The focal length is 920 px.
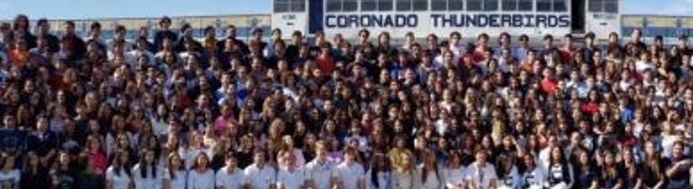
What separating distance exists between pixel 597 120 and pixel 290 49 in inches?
248

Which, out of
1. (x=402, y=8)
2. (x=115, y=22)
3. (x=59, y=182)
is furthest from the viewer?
(x=115, y=22)

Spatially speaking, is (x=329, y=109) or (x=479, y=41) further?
(x=479, y=41)

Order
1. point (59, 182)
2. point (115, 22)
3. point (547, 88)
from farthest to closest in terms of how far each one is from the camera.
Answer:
point (115, 22), point (547, 88), point (59, 182)

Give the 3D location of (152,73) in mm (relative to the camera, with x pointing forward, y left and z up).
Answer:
(16685, 3337, 371)

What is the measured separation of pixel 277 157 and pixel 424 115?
280 cm

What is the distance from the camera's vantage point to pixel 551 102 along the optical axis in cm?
1678

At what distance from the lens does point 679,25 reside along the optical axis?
51873 millimetres

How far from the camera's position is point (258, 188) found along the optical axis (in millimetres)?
14966

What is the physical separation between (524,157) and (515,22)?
878 inches

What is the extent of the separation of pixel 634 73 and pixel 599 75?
37.0 inches

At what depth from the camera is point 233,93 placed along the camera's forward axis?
16506mm

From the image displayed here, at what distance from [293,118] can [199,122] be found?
5.09 ft

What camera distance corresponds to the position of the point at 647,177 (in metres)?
15.2

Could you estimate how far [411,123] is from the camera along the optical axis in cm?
1633

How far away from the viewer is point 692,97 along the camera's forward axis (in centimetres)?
1706

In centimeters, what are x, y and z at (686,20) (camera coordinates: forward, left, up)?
(5363, -2063, 448)

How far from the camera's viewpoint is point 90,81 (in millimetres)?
16626

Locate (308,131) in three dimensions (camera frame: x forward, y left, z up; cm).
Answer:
(1597, 63, -62)

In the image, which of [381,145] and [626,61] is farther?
[626,61]

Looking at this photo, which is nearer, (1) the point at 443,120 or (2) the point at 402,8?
(1) the point at 443,120

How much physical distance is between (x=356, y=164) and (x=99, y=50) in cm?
571

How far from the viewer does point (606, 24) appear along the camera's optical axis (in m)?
36.3
